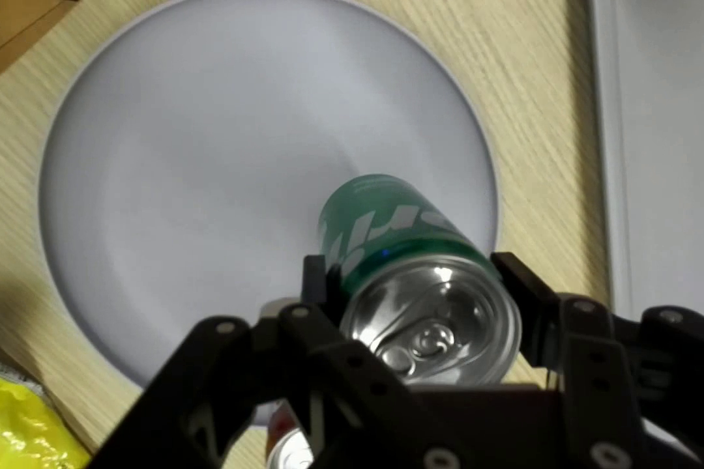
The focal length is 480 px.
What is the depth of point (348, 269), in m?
0.14
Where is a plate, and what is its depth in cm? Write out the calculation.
Position in the image: (249, 99)
Opposite edges: (41, 239), (453, 79)
Size in pixels = √((453 − 41)² + (239 − 79)²) = 442 px
Actual size ≈ 25.5 cm
Distance = focal length × actual size ÷ size in pixels = 480 × 25.5 ÷ 442 = 27.7 cm
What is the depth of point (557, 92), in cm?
27.8
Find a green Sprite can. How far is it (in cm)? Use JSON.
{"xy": [432, 316], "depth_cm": 13.7}
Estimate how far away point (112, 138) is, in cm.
27.3
